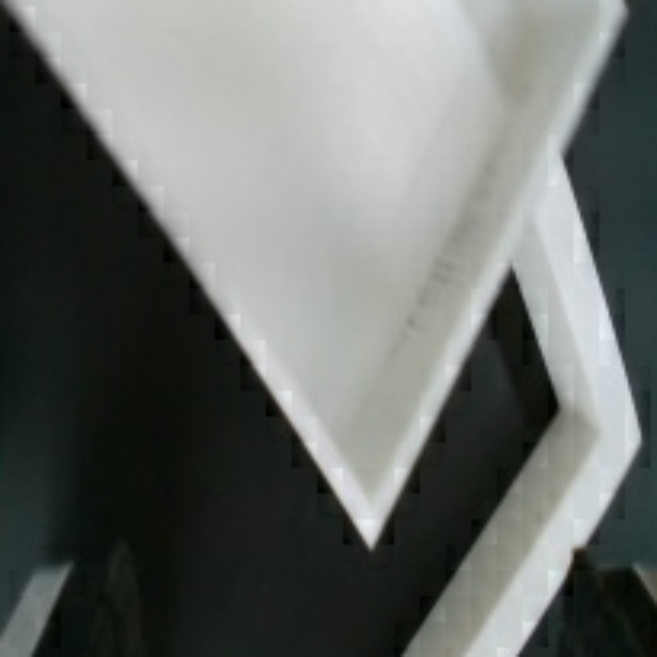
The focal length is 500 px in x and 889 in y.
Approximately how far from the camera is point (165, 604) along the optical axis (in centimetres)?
22.7

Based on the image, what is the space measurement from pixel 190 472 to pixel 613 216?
238mm

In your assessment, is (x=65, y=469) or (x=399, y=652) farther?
(x=399, y=652)

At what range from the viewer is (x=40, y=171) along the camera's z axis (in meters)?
0.20

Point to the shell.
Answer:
(296, 206)

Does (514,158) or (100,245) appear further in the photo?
(100,245)

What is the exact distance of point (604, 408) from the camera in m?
0.26

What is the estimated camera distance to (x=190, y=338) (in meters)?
0.22

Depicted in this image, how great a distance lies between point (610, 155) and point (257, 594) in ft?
0.75

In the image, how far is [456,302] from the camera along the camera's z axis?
0.13 m

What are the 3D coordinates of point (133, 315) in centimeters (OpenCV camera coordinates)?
(-8.3, -0.3, 21.4)

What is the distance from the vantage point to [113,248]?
0.21 meters

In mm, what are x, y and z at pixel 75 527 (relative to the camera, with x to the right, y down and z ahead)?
(-107, 47, 214)

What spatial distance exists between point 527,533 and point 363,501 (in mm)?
172

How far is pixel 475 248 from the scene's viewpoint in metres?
0.13

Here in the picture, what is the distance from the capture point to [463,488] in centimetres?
26.7

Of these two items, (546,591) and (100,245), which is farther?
(546,591)

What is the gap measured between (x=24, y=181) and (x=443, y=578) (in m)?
0.22
